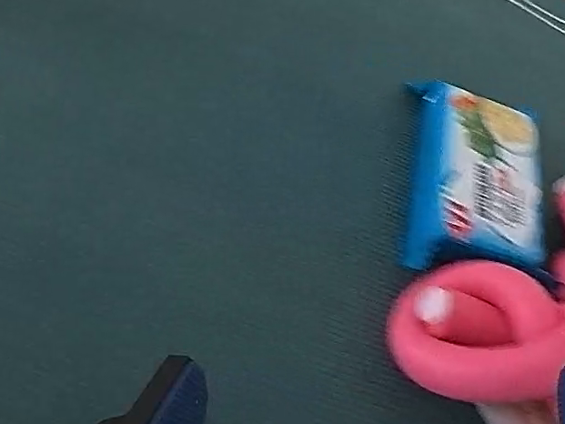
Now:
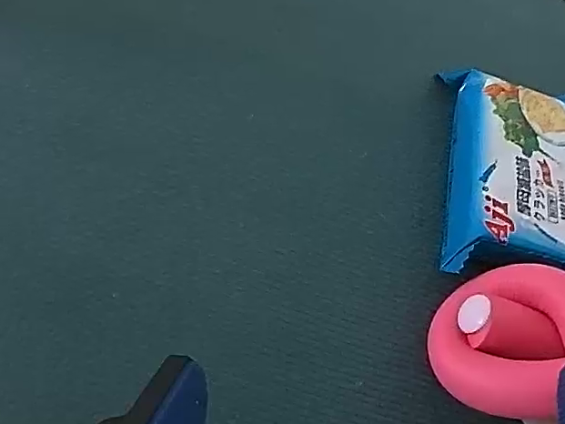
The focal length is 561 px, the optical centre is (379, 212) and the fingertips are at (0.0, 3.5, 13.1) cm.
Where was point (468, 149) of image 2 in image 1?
[432, 155]
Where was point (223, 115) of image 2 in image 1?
[205, 114]
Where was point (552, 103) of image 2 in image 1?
[515, 115]
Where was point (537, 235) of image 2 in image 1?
[493, 236]
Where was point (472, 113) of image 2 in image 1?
[437, 122]
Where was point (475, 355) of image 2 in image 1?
[433, 342]
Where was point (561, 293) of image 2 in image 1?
[514, 289]
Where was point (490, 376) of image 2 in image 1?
[448, 362]
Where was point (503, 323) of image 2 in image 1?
[459, 314]
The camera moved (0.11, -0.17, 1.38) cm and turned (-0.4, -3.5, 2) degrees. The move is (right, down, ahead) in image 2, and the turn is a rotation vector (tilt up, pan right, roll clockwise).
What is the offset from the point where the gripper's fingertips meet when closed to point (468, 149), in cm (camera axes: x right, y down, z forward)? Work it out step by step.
Same point in image 1: (432, 155)
Lens distortion: small
With the camera's turn undone = (432, 155) rotated by (0.4, 3.5, -2) degrees = (465, 148)
Parallax in x = 465 - 468 = -3 px, too small to triangulate
Depth by eye ≈ 18.0 cm
Right of the camera = (x - centre x) × depth / focal length = (468 - 379) × 18.0 / 561 = 2.9 cm
Down from the camera = (y - centre y) × depth / focal length = (149 - 212) × 18.0 / 561 = -2.0 cm
From the fingertips = (right, down, depth) - fingertips = (2.9, -2.0, 18.0) - (0.0, 3.5, 13.1) = (2.9, -5.5, 4.9) cm
If I closed now, would that point be between the fingertips? no
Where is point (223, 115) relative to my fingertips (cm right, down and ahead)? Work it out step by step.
Same point in image 1: (205, 114)
Lens distortion: too large to triangulate
Depth by eye ≈ 17.7 cm
Right of the camera ≈ -5.1 cm
Down from the camera ≈ -3.2 cm
From the fingertips = (right, down, depth) - fingertips = (-5.1, -3.2, 17.7) - (0.0, 3.5, 13.1) = (-5.1, -6.7, 4.6) cm
If I closed now, would that point be between the fingertips? no
